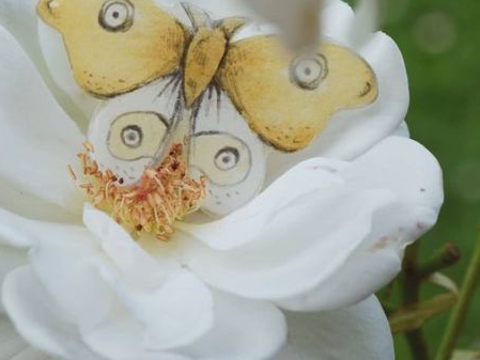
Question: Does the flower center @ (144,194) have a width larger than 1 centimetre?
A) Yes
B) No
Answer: A) Yes

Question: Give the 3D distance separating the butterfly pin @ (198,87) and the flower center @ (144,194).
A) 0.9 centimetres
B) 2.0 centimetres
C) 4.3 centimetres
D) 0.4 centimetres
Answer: B) 2.0 centimetres

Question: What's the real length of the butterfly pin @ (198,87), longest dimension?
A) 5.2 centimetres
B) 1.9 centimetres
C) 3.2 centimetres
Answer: A) 5.2 centimetres

